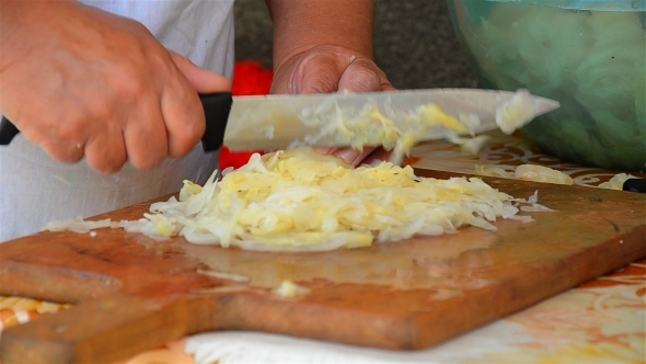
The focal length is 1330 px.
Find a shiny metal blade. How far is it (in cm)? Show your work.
Location: (330, 109)
Endpoints: (228, 125), (556, 102)
Size in the image = sqrt((556 - 228)^2 + (125 - 102)^2) = 329 px
Actual size ≈ 19.5 cm
Depth = focal length * actual size / size in the image = 1330 * 19.5 / 329 = 78.8 cm
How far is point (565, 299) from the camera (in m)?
0.66
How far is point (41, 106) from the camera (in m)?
0.70
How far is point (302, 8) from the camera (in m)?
0.96
